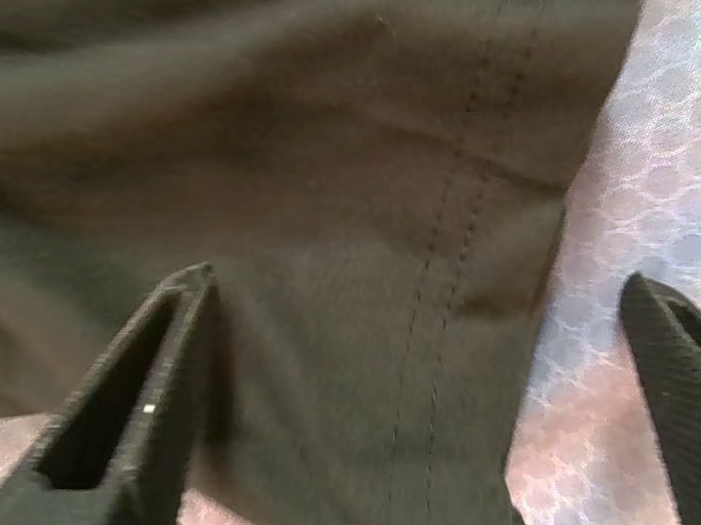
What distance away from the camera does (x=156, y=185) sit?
5.08 inches

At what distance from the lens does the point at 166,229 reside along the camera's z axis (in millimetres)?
133

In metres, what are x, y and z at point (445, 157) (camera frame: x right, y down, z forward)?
(0.016, -0.018, 0.113)

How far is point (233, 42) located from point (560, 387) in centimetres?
8.6

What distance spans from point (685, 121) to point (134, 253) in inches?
4.27

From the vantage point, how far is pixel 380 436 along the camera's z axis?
0.129m

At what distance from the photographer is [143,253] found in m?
0.135

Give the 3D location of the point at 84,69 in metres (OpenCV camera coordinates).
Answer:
(-0.047, -0.034, 0.120)

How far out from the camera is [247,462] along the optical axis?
135mm

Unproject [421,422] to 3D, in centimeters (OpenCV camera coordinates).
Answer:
(1.4, 3.1, 12.7)

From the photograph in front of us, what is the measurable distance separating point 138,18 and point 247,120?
27 mm

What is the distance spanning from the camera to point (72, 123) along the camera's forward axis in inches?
4.79

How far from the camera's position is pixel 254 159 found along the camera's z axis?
123 millimetres

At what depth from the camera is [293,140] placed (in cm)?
12.0

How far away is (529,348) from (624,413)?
0.023 metres

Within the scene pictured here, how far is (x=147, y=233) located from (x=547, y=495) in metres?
0.100

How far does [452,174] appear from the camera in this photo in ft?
0.375

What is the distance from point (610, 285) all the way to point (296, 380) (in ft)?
0.205
